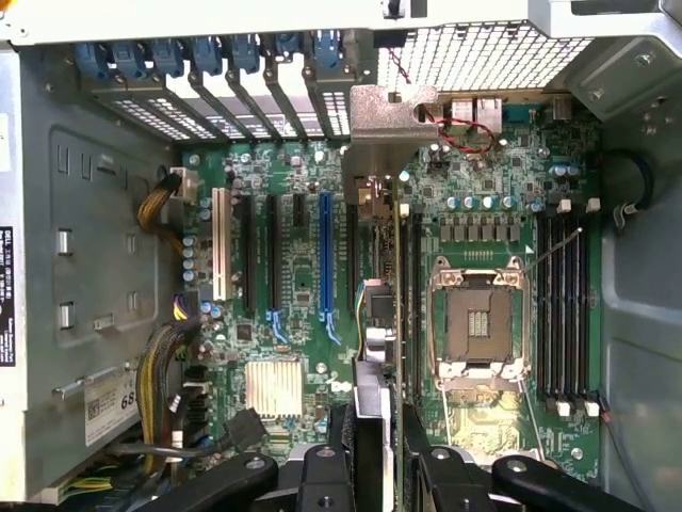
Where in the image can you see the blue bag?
no blue bag in this image
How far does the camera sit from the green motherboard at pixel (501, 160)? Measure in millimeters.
318 mm
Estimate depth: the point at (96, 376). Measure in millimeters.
237 mm
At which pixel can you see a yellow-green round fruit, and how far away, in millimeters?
not in the image
